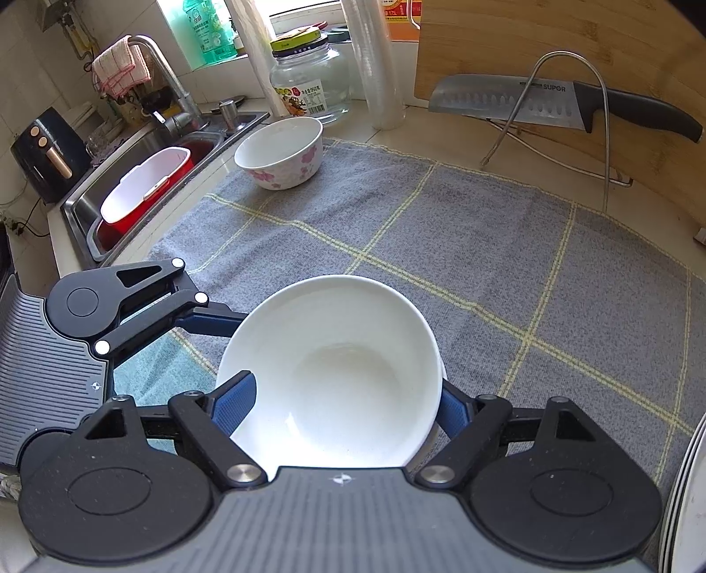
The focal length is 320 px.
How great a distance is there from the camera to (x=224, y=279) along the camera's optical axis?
1.008 feet

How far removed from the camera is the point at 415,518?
0.04m

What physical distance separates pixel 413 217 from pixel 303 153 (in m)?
0.13

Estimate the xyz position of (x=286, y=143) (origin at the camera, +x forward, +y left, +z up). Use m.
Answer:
(0.382, 0.070, 0.202)

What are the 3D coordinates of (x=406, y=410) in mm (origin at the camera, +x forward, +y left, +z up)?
(133, -28, -46)

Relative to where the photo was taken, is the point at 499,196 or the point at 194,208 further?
the point at 194,208

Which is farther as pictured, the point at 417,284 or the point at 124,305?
the point at 417,284

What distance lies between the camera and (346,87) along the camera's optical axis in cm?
41.0

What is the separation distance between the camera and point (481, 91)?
26.1 cm

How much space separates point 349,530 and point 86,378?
12.8cm

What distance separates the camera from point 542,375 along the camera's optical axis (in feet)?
0.62

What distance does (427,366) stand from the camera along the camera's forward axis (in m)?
0.13

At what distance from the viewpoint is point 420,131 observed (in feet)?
1.23

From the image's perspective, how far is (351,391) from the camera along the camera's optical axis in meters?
0.16

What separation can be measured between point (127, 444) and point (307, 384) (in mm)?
114

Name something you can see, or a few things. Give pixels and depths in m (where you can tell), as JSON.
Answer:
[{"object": "plain white ceramic bowl", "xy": [336, 374], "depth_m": 0.164}, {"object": "grey yellow-checked cloth", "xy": [485, 246], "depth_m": 0.256}, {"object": "pink-flowered white bowl", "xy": [280, 152]}]

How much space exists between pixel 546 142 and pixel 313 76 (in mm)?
316
